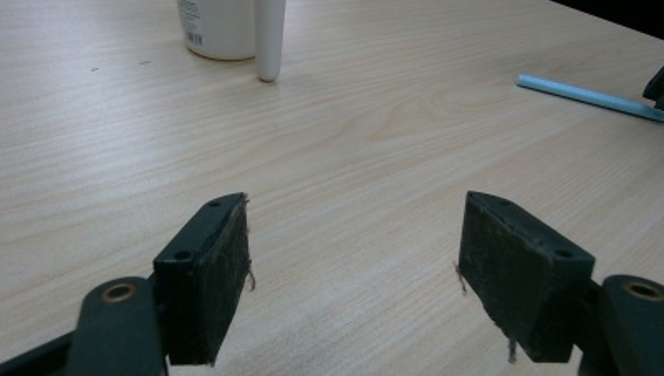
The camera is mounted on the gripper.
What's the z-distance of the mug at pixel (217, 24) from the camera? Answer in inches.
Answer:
10.3in.
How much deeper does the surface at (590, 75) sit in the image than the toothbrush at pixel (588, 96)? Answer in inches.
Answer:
2.2in.
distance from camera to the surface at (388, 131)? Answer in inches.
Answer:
9.4in.
